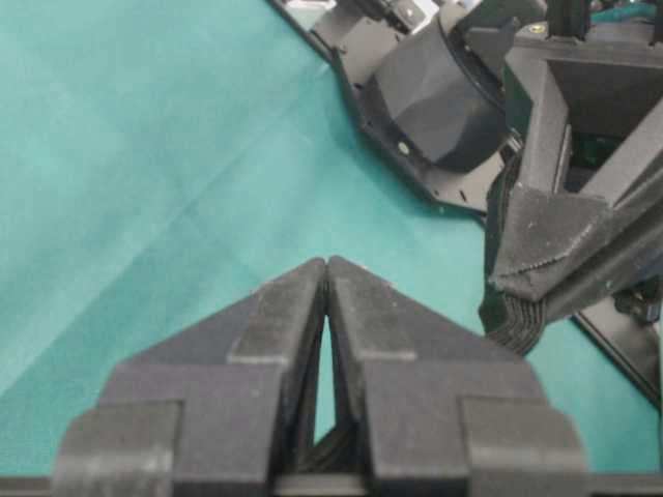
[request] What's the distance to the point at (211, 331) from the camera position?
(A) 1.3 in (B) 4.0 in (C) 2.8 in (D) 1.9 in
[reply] B
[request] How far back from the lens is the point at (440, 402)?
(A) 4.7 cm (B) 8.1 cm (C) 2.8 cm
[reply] B
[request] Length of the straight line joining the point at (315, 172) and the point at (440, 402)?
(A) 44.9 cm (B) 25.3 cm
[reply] A
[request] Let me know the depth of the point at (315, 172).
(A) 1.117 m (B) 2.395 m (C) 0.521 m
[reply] C
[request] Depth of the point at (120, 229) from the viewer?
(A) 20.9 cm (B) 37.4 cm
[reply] B
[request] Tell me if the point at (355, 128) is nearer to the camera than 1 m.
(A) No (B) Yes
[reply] B
